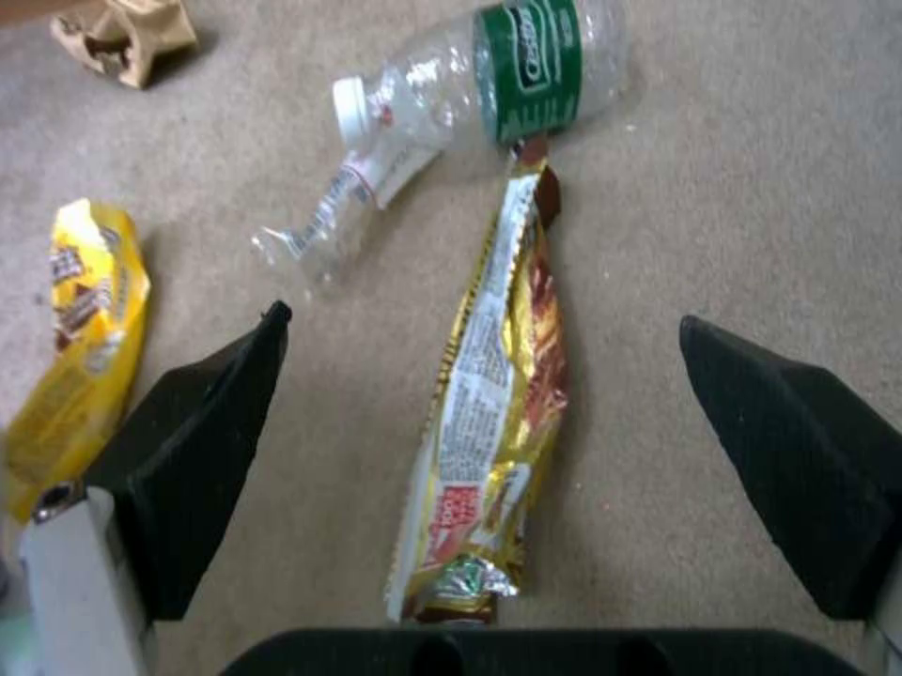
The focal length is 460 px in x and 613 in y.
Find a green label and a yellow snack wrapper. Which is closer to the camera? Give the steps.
Green label: at (534, 76), depth ≈ 25.1 cm
Yellow snack wrapper: at (70, 414), depth ≈ 29.6 cm
Compare the depths: 25.1 < 29.6
Closer: green label
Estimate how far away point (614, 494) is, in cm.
19.5
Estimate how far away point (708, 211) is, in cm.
23.1
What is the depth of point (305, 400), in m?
0.296
